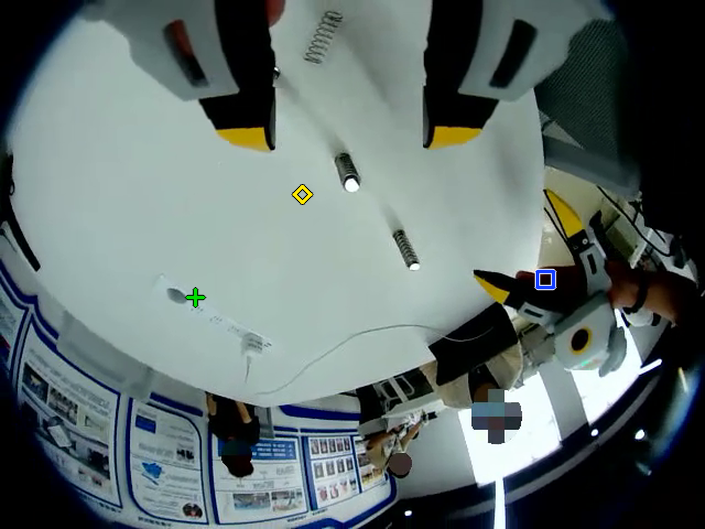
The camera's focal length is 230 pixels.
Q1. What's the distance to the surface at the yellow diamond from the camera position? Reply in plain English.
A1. In camera coordinates, the surface at the yellow diamond has a depth of 23.1 centimetres.

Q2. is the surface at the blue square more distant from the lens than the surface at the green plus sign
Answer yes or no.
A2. no

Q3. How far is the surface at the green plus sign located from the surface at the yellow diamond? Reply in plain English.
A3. The distance from the surface at the green plus sign to the surface at the yellow diamond is 25.2 centimetres.

